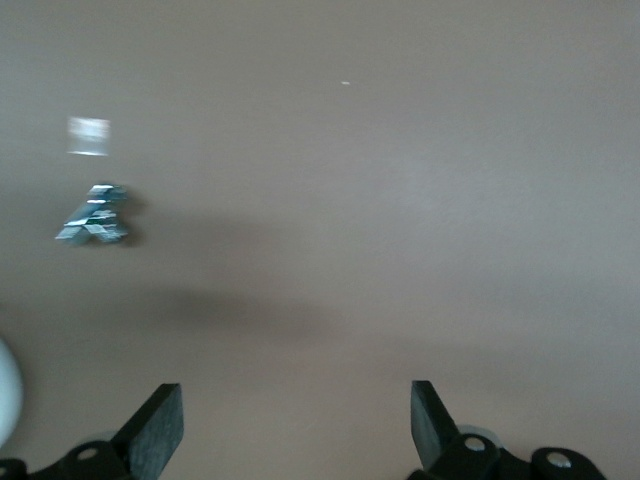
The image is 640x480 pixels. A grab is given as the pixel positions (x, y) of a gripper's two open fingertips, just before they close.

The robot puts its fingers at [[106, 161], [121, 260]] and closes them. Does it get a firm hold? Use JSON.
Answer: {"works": true}

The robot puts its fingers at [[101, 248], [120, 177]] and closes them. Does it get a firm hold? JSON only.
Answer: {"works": true}

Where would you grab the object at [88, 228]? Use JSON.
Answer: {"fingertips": [[67, 179], [136, 255]]}

